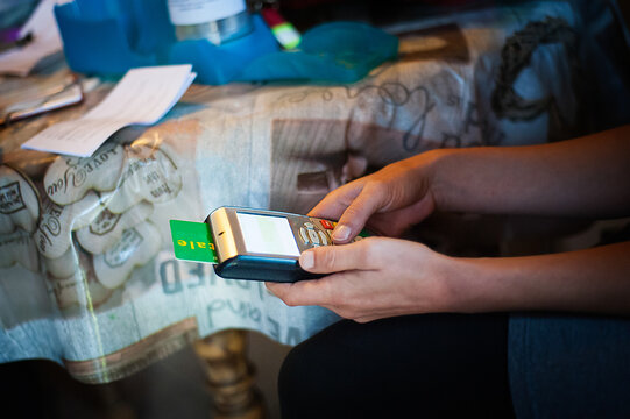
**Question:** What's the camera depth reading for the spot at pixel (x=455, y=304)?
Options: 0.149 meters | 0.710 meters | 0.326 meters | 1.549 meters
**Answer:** 0.710 meters

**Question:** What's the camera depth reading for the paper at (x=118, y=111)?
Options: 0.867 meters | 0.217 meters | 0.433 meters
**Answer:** 0.867 meters

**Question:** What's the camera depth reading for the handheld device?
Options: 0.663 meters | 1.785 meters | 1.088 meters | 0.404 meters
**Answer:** 0.663 meters

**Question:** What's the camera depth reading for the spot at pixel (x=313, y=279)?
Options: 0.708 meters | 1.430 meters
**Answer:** 0.708 meters

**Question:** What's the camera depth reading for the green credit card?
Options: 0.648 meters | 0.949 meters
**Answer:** 0.648 meters

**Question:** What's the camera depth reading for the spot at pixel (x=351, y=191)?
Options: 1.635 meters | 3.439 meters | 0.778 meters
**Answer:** 0.778 meters

